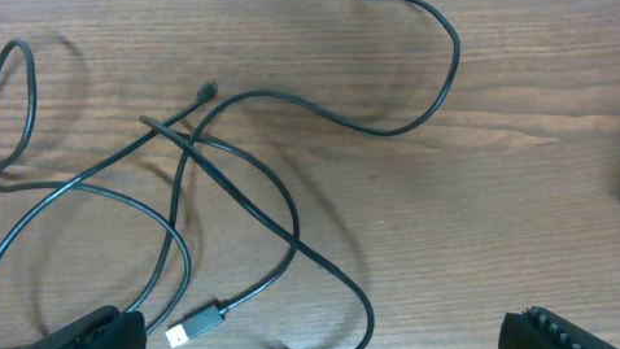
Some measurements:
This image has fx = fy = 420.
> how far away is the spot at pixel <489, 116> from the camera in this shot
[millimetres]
about 347 mm
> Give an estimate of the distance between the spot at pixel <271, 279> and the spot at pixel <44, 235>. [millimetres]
about 171 mm
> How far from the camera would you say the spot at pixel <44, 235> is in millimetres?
about 315 mm
